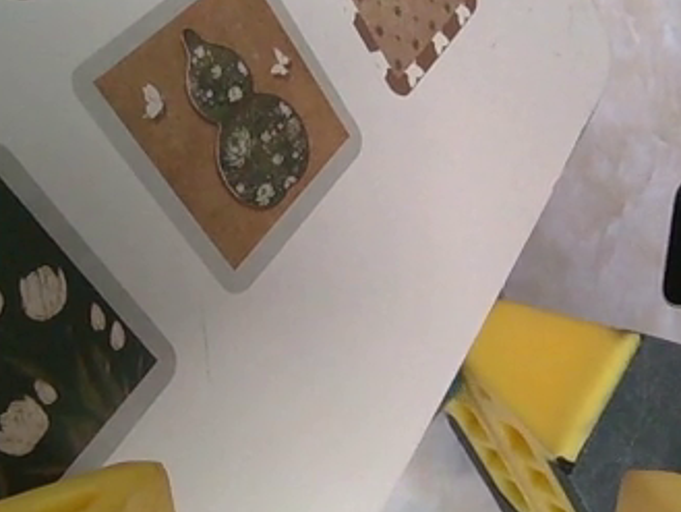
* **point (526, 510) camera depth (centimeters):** 20.8
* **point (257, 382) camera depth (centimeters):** 12.0
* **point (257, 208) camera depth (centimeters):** 12.2
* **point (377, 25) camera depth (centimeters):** 14.4
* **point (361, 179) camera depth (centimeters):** 13.8
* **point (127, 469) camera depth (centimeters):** 9.1
